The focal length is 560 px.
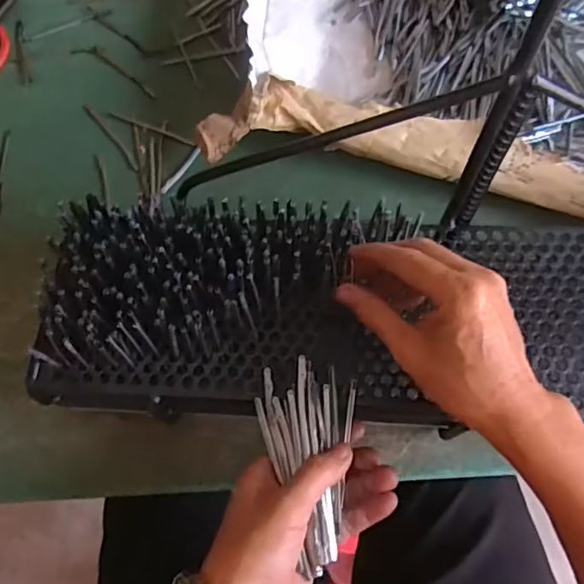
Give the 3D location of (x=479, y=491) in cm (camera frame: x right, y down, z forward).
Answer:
(15.5, 16.5, 47.8)

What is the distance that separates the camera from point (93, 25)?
0.623 m

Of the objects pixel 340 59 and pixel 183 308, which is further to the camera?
pixel 340 59

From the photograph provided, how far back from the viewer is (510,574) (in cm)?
44.7

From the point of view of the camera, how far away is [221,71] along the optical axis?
582mm

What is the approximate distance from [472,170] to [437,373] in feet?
0.465

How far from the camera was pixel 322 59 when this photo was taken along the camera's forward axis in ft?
1.918

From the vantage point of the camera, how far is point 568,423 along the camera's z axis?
0.306 metres

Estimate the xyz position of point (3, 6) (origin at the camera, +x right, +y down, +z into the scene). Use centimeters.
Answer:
(-32.8, -32.4, 60.3)

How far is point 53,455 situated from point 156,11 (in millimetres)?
491

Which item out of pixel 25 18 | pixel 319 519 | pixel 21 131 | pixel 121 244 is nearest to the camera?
pixel 319 519

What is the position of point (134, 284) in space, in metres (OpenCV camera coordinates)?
(-0.105, -0.006, 0.367)

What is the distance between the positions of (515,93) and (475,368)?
0.487 ft

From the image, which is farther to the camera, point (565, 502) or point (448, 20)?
point (448, 20)

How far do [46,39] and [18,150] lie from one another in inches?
6.10

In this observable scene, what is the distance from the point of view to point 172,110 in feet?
1.864

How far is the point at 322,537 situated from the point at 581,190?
0.349 meters

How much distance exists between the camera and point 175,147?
1.824 ft

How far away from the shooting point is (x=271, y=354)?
0.392 m

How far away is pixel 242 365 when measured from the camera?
1.269ft

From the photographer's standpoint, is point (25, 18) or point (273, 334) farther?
point (25, 18)

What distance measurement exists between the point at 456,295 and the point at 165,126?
0.385 m

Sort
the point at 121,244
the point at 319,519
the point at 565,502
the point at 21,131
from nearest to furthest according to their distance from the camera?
the point at 565,502, the point at 319,519, the point at 121,244, the point at 21,131
